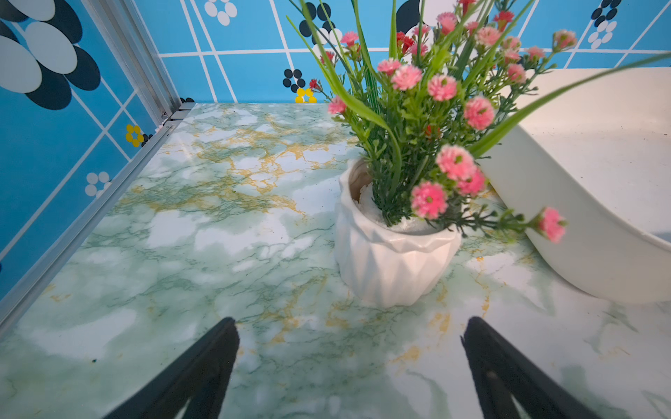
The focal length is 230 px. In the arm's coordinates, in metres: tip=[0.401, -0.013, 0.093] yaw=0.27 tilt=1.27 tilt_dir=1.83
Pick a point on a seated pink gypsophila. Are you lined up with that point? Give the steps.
Seated pink gypsophila: pixel (430, 205)
Spot straight below the gripper: (343, 377)
Offset right in the image ~ 0.024 m
Offset up in the image ~ 0.016 m
Image right, in the arm's axes = (cos(yaw), sin(yaw)) = (cos(0.27), sin(0.27)) = (0.964, 0.267)
Image up, in the arm's axes = (-sin(yaw), cos(yaw)) = (-0.267, 0.964)
Move = offset right * image right + offset up * image up = 0.024 * (0.964, 0.267) + 0.016 * (-0.267, 0.964) = (0.019, 0.022) m
Target = tip + move = (0.401, -0.013) + (0.019, 0.022) = (0.420, 0.009) m
Length of the move = sqrt(0.019**2 + 0.022**2) = 0.029 m
Lined up (within 0.02 m)? 0.029 >= 0.02, so no
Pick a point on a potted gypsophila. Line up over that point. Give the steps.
Potted gypsophila: pixel (425, 107)
Spot straight below the gripper: (343, 377)
Offset right in the image ~ 0.028 m
Offset up in the image ~ 0.051 m
Image right, in the arm's axes = (cos(yaw), sin(yaw)) = (cos(0.27), sin(0.27)) = (0.964, 0.267)
Image up, in the arm's axes = (-sin(yaw), cos(yaw)) = (-0.267, 0.964)
Move = offset right * image right + offset up * image up = 0.028 * (0.964, 0.267) + 0.051 * (-0.267, 0.964) = (0.013, 0.057) m
Target = tip + move = (0.401, -0.013) + (0.013, 0.057) = (0.414, 0.044) m
Length of the move = sqrt(0.013**2 + 0.057**2) = 0.058 m
Lined up before the move (within 0.02 m)? 0.058 >= 0.02, so no
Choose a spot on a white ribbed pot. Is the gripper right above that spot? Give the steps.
White ribbed pot: pixel (392, 265)
Spot straight below the gripper: (343, 377)
Offset right in the image ~ 0.028 m
Offset up in the image ~ 0.041 m
Image right, in the arm's axes = (cos(yaw), sin(yaw)) = (cos(0.27), sin(0.27)) = (0.964, 0.267)
Image up, in the arm's axes = (-sin(yaw), cos(yaw)) = (-0.267, 0.964)
Move = offset right * image right + offset up * image up = 0.028 * (0.964, 0.267) + 0.041 * (-0.267, 0.964) = (0.016, 0.047) m
Target = tip + move = (0.401, -0.013) + (0.016, 0.047) = (0.417, 0.034) m
Length of the move = sqrt(0.016**2 + 0.047**2) = 0.050 m
Lined up (within 0.02 m)? 0.050 >= 0.02, so no
